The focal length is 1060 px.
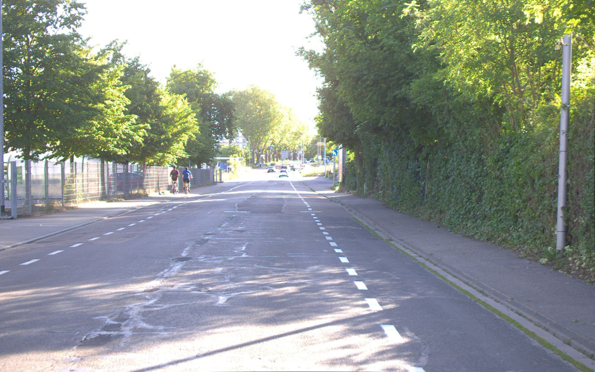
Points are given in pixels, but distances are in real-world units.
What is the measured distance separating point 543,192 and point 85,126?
1001 inches

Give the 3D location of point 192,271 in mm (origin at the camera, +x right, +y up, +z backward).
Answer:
(-1485, -1272, -15284)

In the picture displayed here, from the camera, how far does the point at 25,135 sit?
34873 mm

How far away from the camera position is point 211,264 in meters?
16.3

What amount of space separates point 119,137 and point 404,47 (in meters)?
16.3

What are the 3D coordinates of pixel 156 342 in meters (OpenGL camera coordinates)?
(-1.22, -1.39, -9.26)

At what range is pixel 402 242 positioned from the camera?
22547 mm

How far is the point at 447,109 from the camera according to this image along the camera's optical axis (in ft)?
86.7

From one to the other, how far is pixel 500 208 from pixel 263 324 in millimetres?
12533

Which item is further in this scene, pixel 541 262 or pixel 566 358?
pixel 541 262

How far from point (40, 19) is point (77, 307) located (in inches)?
987

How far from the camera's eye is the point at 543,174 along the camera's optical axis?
712 inches

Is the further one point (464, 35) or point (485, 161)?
point (485, 161)

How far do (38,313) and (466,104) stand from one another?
1515cm

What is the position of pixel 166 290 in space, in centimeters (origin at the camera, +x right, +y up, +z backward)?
(-161, -133, -1320)

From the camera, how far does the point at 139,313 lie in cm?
1104

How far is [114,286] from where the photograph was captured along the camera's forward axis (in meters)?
13.4

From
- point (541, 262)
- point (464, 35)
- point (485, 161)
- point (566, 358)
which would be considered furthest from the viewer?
point (485, 161)

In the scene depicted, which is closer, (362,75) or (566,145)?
(566,145)

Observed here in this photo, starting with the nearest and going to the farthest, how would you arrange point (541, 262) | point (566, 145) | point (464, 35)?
point (541, 262) < point (566, 145) < point (464, 35)

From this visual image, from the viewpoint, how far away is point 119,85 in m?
43.3

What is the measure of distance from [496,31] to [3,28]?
64.7ft

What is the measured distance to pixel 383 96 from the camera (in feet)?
93.1
